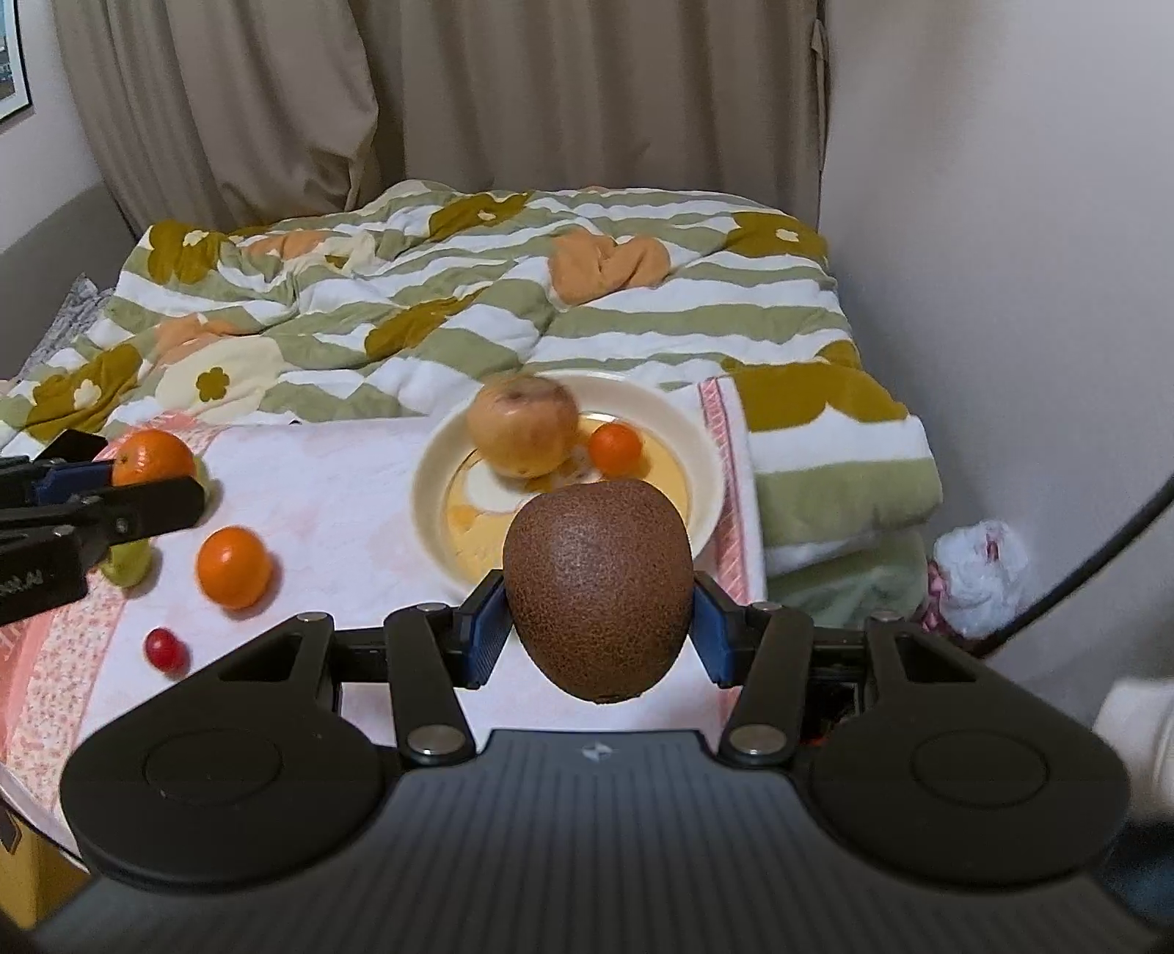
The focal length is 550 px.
How wide is the kiwi, for grasping purposes? [centimeters] Roughly is fine. Reply in plain English.

4 cm

Need depth of the tiny orange fruit at (234, 564) from the camera. [centimeters] Roughly is fine. Reply in plain English.

Estimated at 30 cm.

Pick the nearer of the kiwi and the striped quilt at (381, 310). Reply in plain English.

That's the kiwi.

